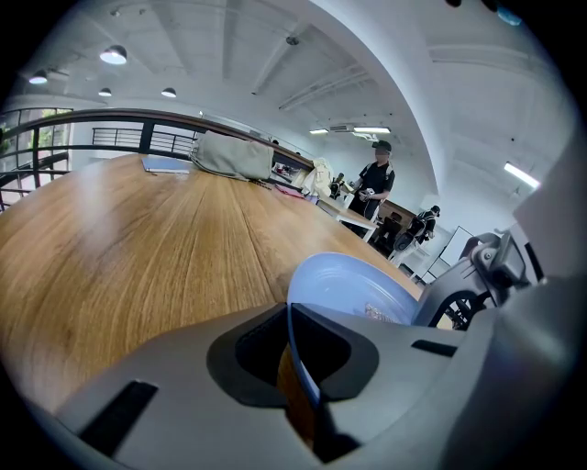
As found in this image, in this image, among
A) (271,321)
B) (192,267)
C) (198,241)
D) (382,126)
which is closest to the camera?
(271,321)

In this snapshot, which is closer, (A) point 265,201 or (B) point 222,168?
(A) point 265,201

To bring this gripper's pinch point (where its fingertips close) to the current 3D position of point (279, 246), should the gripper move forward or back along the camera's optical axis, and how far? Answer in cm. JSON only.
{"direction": "forward", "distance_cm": 12.1}

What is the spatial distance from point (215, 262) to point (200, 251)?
2.4 centimetres

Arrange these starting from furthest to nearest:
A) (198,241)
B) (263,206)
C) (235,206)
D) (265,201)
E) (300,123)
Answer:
1. (300,123)
2. (265,201)
3. (263,206)
4. (235,206)
5. (198,241)

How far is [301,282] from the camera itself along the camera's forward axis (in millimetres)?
143

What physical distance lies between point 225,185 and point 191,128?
0.516 m

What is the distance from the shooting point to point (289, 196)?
2.166 feet

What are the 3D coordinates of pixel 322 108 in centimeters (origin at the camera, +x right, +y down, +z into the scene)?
(98.9, -398.9, 342.2)

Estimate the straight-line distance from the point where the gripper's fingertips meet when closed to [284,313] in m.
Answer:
0.019

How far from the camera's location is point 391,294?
192 millimetres

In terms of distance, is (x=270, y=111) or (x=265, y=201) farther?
(x=270, y=111)

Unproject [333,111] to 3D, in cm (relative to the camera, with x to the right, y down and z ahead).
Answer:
(129.7, -378.4, 331.2)

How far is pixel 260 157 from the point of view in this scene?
0.589 m

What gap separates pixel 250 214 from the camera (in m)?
0.299

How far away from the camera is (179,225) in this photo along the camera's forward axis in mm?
165

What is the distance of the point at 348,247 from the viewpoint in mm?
375

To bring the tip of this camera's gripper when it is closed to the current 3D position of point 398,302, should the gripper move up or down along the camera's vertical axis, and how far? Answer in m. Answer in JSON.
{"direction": "down", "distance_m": 0.058}

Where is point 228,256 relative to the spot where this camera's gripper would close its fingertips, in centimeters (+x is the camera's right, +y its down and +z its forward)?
(-8.5, -2.6, 5.2)

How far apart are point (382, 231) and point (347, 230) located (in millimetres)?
3413

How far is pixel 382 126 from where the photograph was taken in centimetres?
250.6

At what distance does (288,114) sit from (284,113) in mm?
145

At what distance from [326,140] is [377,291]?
21.938 ft

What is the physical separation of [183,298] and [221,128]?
0.821 meters

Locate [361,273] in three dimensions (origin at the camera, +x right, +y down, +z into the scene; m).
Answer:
(0.118, 0.064, 0.211)

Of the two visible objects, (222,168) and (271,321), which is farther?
(222,168)

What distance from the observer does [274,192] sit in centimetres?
62.7
